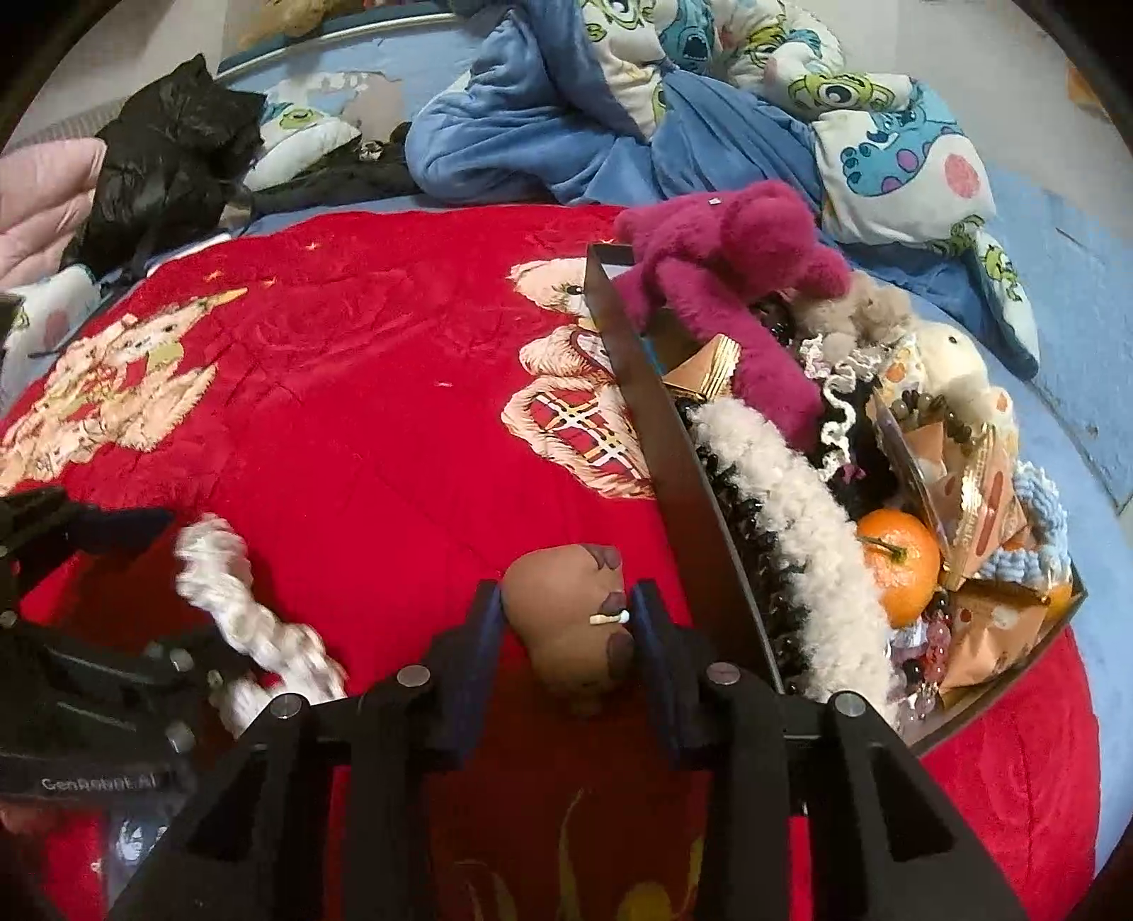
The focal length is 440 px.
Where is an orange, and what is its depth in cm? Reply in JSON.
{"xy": [906, 567], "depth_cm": 9.6}
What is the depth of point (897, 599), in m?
0.096
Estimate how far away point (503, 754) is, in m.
0.098
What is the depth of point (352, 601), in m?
0.125
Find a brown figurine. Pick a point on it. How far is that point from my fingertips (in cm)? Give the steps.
Where the fingertips would meet: pixel (567, 601), depth: about 12.9 cm
Brown figurine: pixel (564, 596), depth: about 10.6 cm
Forward = object depth - fingertip depth = 10.6 - 12.9 = -2.3 cm
Right of the fingertips: about -0.1 cm
Down from the fingertips: about -0.8 cm
Distance = sqrt(forward^2 + right^2 + down^2) = sqrt((-2.3)^2 + (-0.1)^2 + (-0.8)^2) = 2.4 cm
